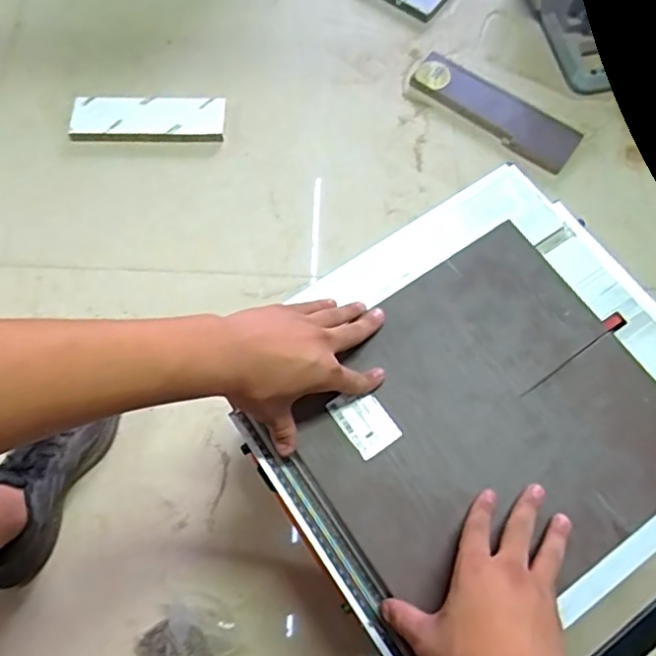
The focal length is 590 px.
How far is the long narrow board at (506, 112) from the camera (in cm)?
104.4
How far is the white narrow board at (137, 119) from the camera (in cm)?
102.4
